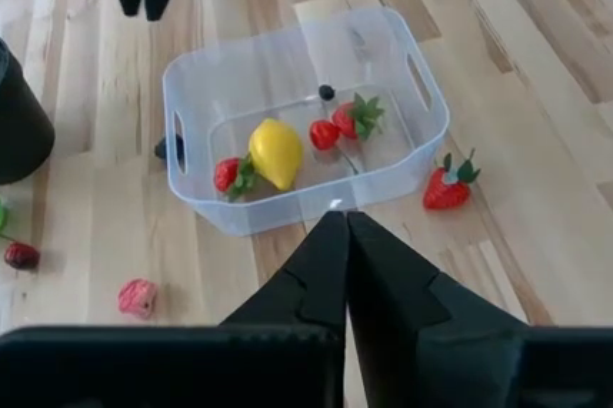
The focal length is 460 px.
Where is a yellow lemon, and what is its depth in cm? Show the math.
Location: (276, 150)
Endpoints: (250, 140), (300, 165)
Size in pixels = √((300 - 250)² + (165 - 140)²) = 56 px
Actual size ≈ 4.4 cm
Depth = focal length × actual size / size in pixels = 460 × 4.4 / 56 = 36.1 cm
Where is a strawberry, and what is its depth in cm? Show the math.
Location: (447, 193)
Endpoints: (433, 172), (469, 187)
Size in pixels = √((469 - 433)² + (187 - 172)²) = 39 px
Actual size ≈ 2.9 cm
Depth = focal length × actual size / size in pixels = 460 × 2.9 / 39 = 34.2 cm
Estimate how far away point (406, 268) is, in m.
0.075
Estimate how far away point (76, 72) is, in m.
0.480
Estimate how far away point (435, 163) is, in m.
0.371
